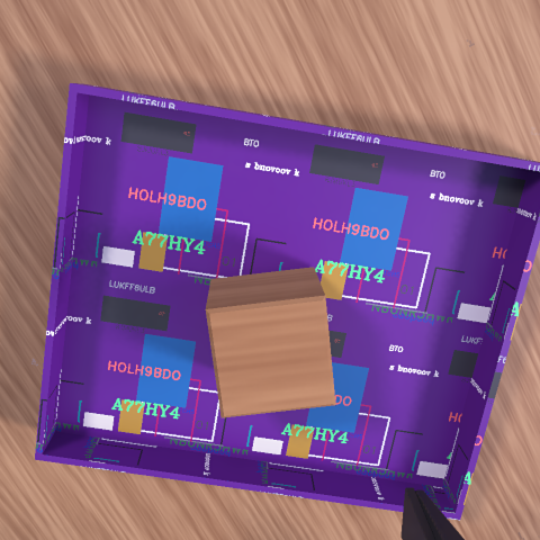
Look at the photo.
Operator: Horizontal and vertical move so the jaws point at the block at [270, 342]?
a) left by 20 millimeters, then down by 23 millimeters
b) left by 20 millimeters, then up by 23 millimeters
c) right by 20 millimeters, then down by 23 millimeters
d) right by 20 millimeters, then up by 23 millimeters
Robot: d
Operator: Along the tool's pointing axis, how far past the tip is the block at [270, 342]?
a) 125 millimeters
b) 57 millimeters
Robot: b
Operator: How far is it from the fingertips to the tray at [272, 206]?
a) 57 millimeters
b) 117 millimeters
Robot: b
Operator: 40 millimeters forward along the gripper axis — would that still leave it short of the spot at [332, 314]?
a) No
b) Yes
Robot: b
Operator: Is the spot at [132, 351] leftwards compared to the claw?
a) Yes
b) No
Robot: a
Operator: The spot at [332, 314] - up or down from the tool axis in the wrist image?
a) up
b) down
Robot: a
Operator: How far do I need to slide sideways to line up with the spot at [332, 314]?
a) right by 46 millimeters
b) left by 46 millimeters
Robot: a
